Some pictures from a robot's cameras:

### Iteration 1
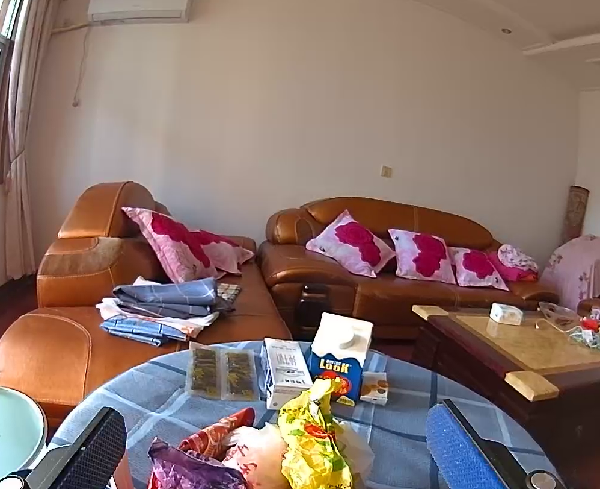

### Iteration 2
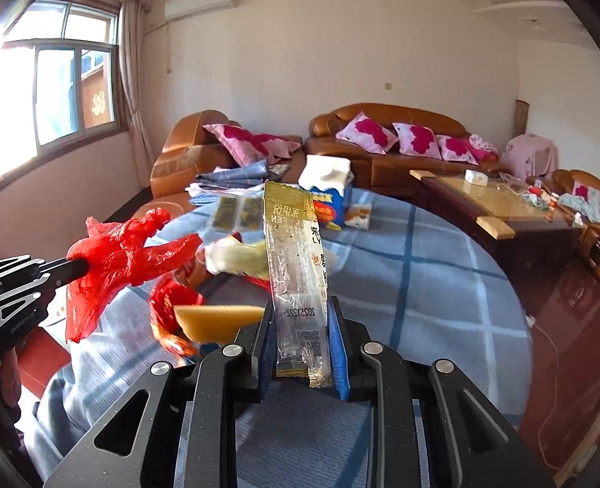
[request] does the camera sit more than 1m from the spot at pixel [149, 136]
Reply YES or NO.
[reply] YES.
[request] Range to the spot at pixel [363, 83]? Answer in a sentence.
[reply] The camera is separated from the spot at pixel [363, 83] by 2.23m.
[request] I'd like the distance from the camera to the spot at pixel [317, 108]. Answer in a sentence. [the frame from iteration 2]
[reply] By my estimate, the spot at pixel [317, 108] is 2.37m from the camera.
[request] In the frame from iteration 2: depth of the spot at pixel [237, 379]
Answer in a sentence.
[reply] The spot at pixel [237, 379] appears at a camera distance of 0.07m.
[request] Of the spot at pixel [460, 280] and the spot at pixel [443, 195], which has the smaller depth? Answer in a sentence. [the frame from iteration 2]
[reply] Of the spot at pixel [460, 280] and the spot at pixel [443, 195], the one in front from the camera's view is the spot at pixel [460, 280].
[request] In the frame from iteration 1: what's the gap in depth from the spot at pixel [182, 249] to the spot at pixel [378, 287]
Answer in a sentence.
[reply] With the spot at pixel [182, 249] set to zero depth, the spot at pixel [378, 287] sits at 0.46m.
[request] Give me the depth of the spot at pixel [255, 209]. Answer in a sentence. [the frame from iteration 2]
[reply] The spot at pixel [255, 209] is at a depth of 0.44m.
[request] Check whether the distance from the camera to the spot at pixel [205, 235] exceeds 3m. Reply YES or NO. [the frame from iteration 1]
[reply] NO.
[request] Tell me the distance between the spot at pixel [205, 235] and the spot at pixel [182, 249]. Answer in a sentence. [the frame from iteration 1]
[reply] Measured point to point, the spot at pixel [205, 235] and the spot at pixel [182, 249] are 0.43m apart.
